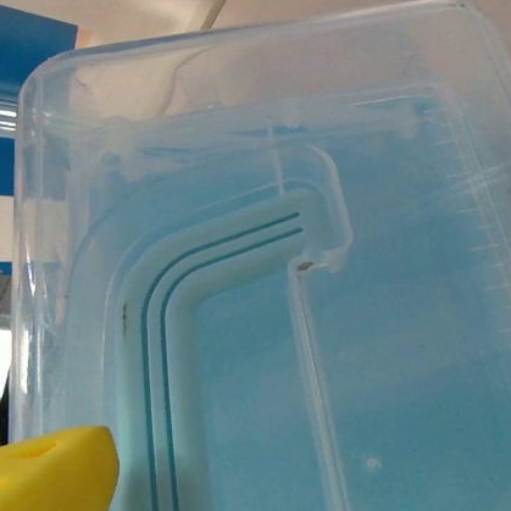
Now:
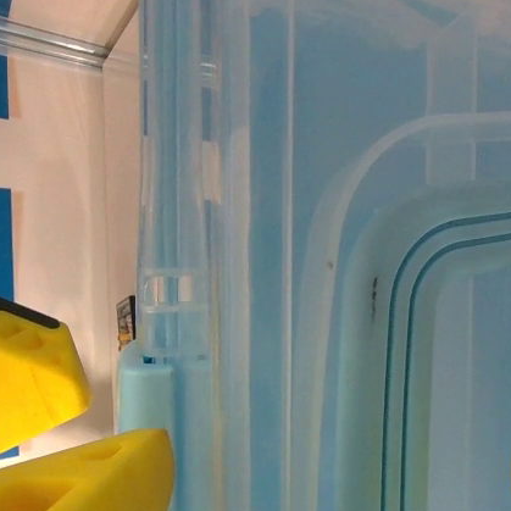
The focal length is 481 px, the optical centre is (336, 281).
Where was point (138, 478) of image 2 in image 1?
on the gripper
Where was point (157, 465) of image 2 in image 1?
on the gripper
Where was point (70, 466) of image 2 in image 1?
on the gripper
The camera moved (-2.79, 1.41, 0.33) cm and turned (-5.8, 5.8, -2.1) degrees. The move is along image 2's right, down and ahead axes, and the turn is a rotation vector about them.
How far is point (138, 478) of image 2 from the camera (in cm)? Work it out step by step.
In image 1: it moves with the camera, so can't triangulate
Depth by eye ≈ 8.0 cm
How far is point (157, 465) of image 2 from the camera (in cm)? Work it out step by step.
In image 1: it moves with the camera, so can't triangulate
Depth by eye ≈ 8.7 cm
